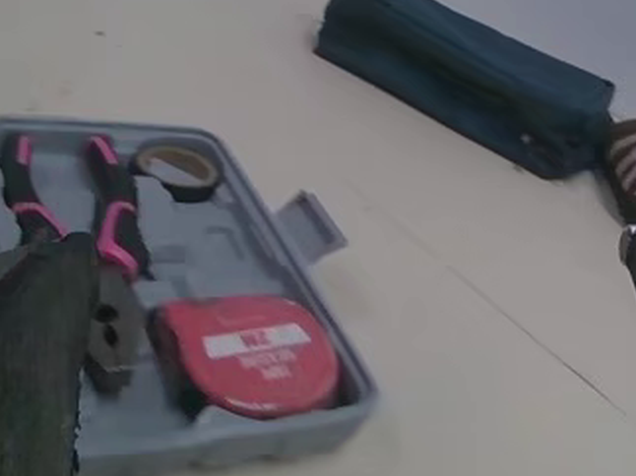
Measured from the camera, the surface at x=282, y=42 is 628 mm away.
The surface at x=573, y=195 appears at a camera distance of 551 mm.
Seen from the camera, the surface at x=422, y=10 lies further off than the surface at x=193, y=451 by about 399 mm.
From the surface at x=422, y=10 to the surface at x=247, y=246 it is 376 mm.
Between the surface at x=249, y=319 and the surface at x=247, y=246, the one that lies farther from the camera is the surface at x=247, y=246.
